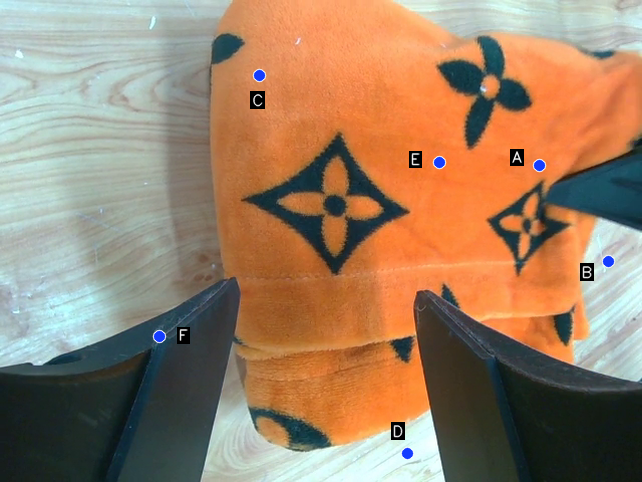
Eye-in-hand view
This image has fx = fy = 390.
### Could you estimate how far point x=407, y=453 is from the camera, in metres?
0.289

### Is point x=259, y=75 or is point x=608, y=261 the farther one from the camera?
point x=608, y=261

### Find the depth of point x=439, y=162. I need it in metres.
0.194

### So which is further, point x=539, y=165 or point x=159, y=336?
point x=539, y=165

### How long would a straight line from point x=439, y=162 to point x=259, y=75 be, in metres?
0.095

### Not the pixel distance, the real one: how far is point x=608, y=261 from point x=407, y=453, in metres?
0.311

